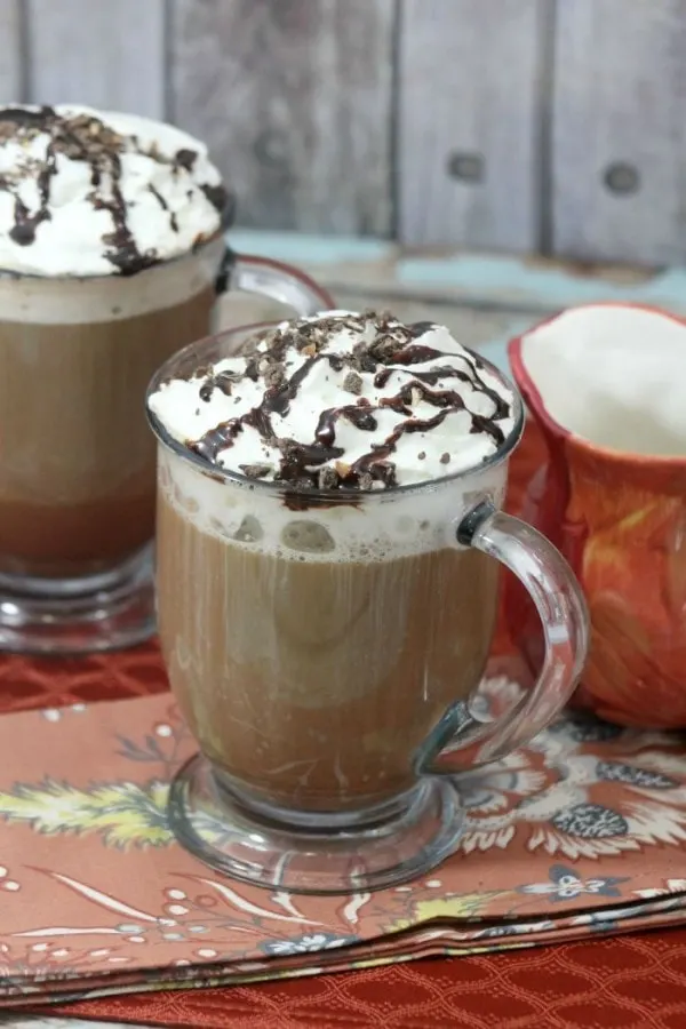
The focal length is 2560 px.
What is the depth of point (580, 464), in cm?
68.0
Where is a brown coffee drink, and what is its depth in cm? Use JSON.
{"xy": [324, 552], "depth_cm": 61.0}
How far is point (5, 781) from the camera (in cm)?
67.3
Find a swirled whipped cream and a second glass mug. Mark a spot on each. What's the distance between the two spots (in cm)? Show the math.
Swirled whipped cream: at (341, 404), depth ≈ 61.6 cm
Second glass mug: at (340, 660), depth ≈ 62.2 cm
Gap in the image plane ≈ 6.2 cm
Depth gap = 62.2 - 61.6 = 0.6 cm
Distance = √(gap in the image plane² + depth gap²) = √(6.2² + 0.6²) = 6.2 cm
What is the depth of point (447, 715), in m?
0.645
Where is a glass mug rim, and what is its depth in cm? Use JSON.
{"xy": [313, 494], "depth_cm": 59.8}
